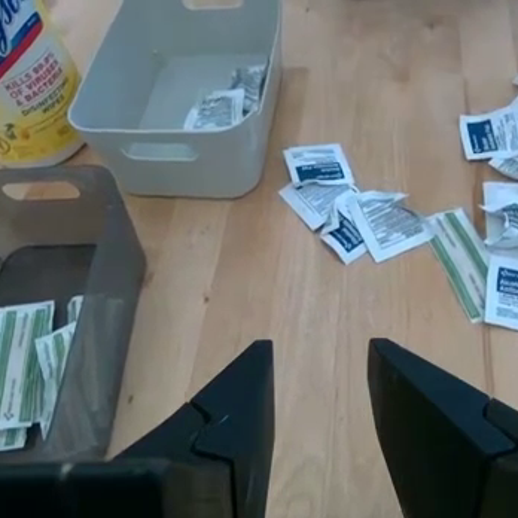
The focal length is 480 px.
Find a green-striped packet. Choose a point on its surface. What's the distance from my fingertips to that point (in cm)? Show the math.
Where the fingertips would meet: at (316, 354), depth ≈ 11.0 cm
Green-striped packet: at (457, 246), depth ≈ 34.2 cm
Forward = object depth − fingertip depth = 34.2 − 11.0 = 23.2 cm
Right of the fingertips ≈ 12.2 cm
Down from the fingertips ≈ -3.6 cm
Straight-line distance = √(forward² + right² + down²) = √(23.2² + 12.2² + (-3.6)²) = 26.5 cm
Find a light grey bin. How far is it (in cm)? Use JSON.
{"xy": [173, 49], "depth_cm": 47.9}
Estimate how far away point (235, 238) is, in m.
0.372
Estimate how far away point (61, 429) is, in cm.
24.6
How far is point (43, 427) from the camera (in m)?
0.299
